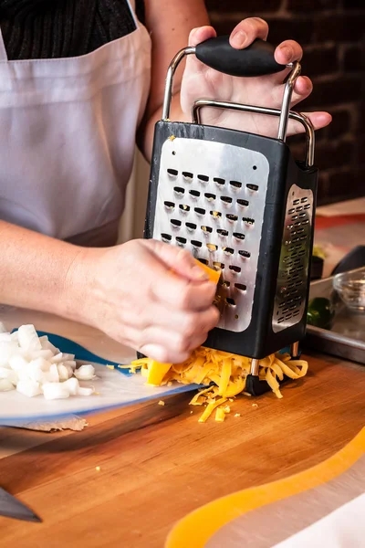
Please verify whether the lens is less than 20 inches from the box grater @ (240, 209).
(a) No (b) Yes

(a) No

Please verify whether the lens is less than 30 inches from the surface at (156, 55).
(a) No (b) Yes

(a) No

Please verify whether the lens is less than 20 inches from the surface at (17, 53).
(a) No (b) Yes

(a) No

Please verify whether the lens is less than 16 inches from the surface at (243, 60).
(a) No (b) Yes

(a) No

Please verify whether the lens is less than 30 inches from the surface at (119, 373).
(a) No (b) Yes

(a) No

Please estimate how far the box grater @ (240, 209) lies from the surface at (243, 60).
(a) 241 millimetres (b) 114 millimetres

(b) 114 millimetres

